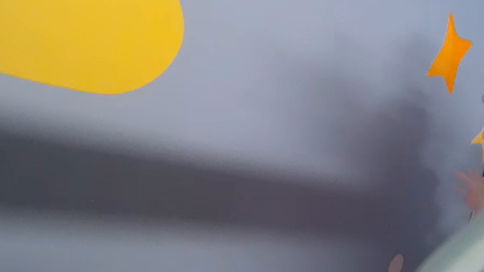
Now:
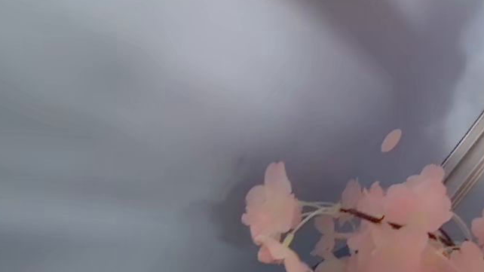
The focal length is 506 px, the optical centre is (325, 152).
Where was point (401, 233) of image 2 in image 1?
out of view
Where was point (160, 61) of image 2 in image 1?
out of view
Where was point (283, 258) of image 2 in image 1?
out of view
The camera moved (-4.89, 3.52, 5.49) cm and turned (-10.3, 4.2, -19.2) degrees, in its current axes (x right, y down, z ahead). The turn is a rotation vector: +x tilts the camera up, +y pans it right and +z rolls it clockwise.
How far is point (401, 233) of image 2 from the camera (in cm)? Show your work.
Same point in image 1: out of view, so can't triangulate
Depth ≈ 30.6 cm
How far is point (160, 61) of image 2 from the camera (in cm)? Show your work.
Same point in image 1: out of view, so can't triangulate
Depth ≈ 22.9 cm
